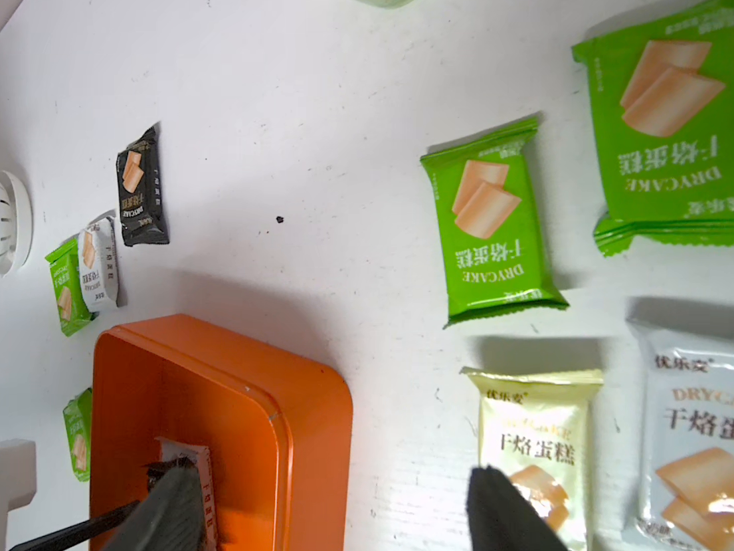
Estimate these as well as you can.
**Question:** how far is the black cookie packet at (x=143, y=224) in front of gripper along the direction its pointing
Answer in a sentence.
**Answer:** Along the tool axis, the black cookie packet at (x=143, y=224) sits beyond the tool tip by 26.6 centimeters.

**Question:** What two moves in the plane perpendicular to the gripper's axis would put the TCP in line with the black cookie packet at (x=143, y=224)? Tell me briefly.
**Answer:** You'd move 15.2 centimeters left and 6.7 centimeters down.

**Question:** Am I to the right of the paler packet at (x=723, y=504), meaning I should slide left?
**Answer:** no

